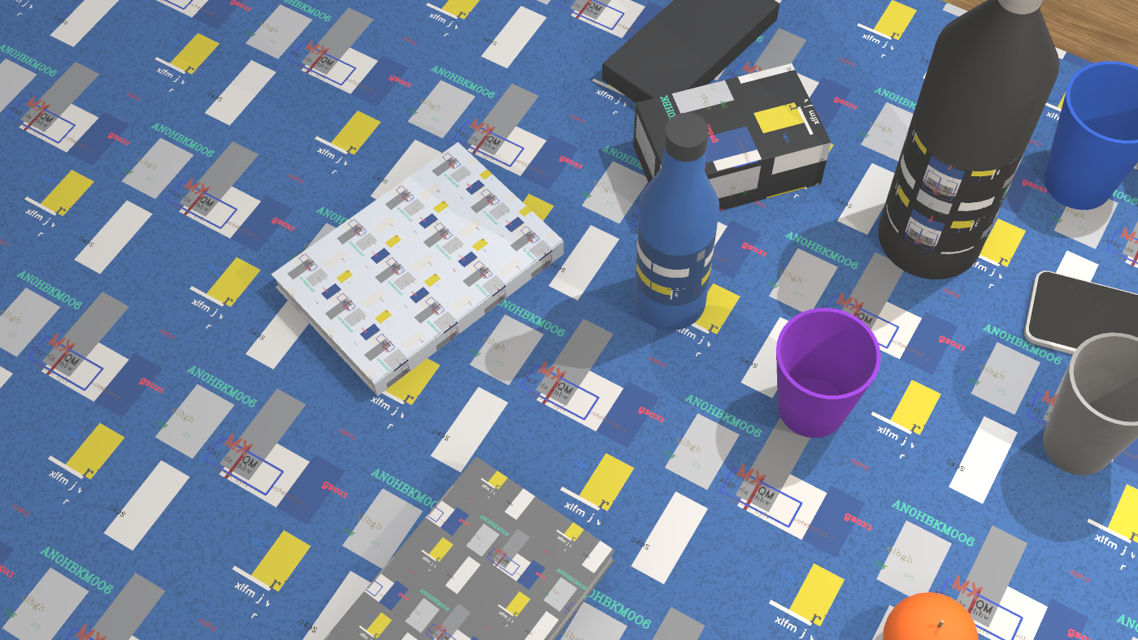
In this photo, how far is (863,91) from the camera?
133.2cm

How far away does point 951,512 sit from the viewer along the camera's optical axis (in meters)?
1.13

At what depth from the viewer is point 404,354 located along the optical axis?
46.33 inches

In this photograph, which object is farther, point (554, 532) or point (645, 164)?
point (645, 164)

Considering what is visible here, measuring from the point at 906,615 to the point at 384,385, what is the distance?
43.8 cm

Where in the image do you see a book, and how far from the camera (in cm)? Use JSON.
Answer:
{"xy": [418, 266], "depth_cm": 121.8}

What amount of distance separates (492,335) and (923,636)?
417 mm

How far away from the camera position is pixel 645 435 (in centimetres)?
116.3

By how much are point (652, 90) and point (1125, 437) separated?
498 millimetres

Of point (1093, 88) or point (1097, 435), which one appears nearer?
point (1097, 435)

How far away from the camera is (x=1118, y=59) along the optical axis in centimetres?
215.0

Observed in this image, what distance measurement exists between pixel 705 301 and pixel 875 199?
0.19 meters

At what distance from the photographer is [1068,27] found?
218.1 cm

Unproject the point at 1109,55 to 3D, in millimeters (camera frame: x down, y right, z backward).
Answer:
(-386, 788, -2154)

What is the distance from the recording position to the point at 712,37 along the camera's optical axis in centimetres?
133.3

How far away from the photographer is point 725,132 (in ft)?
4.05

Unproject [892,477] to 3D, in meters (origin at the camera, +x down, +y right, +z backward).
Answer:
(0.122, 0.251, -1.144)

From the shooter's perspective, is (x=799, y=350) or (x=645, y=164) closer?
(x=799, y=350)
